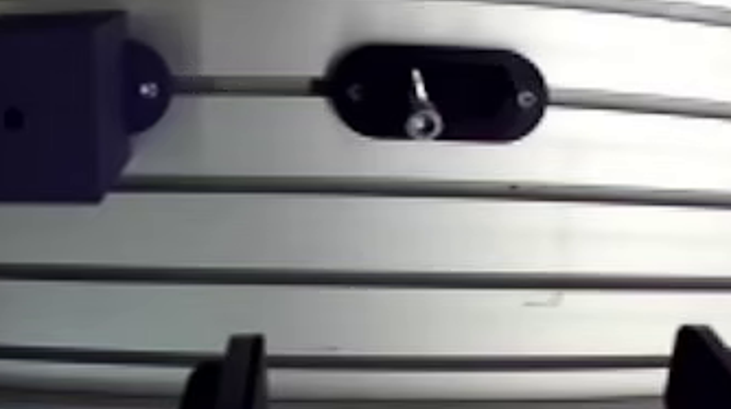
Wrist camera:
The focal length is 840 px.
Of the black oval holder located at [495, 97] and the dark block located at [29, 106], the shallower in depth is the dark block.
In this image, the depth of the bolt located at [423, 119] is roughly 36.4cm.
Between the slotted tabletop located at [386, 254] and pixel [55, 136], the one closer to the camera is pixel [55, 136].
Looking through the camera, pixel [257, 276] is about 43.6cm away.
